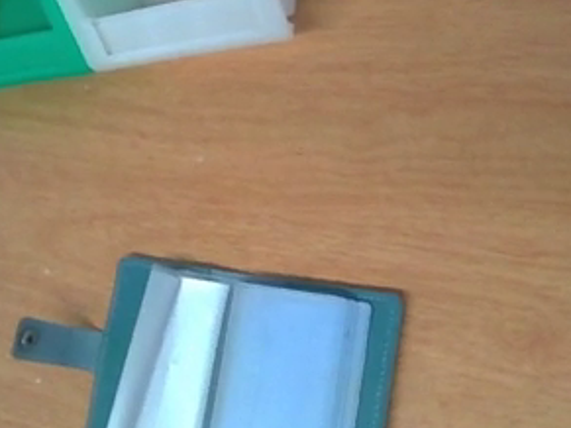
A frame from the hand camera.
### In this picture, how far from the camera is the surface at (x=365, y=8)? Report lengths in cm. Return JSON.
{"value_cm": 38.4}

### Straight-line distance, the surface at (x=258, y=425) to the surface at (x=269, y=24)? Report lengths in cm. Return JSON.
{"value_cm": 18.6}

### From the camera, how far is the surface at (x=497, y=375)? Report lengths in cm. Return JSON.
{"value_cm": 32.3}

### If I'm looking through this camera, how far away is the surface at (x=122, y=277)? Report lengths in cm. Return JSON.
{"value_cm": 41.0}

